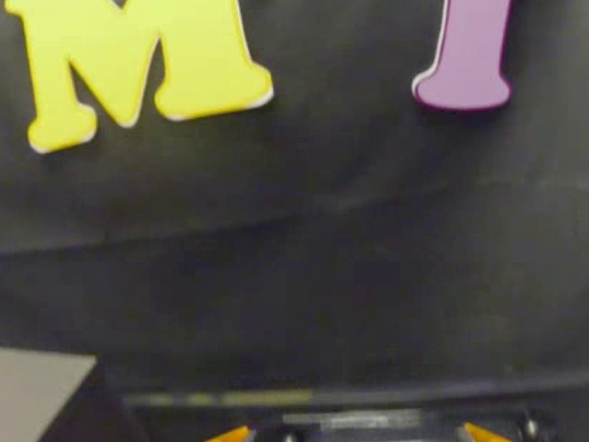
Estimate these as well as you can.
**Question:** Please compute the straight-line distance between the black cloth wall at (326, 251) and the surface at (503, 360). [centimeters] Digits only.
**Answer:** 37.4

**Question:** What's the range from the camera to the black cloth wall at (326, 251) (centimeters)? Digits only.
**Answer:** 65.0

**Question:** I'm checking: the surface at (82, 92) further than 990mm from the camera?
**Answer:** No

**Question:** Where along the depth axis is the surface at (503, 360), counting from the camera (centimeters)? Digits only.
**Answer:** 67.7

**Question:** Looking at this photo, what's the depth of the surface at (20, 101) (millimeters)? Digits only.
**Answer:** 566

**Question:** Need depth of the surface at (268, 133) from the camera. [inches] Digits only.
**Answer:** 22.7

